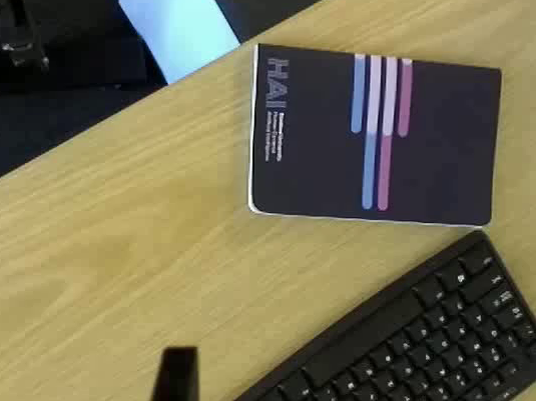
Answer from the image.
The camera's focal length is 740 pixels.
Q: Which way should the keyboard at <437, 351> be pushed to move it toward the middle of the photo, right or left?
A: Left
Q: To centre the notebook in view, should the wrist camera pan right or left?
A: Right
